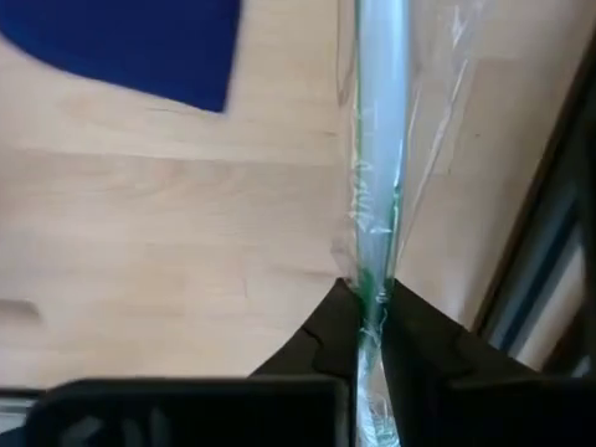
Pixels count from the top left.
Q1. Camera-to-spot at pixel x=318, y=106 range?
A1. 6 inches

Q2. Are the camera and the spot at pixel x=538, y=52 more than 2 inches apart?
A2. yes

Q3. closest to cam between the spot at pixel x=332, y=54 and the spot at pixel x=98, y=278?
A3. the spot at pixel x=332, y=54

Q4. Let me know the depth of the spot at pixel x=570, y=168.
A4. 6 inches

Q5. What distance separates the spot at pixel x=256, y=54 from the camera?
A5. 6 inches

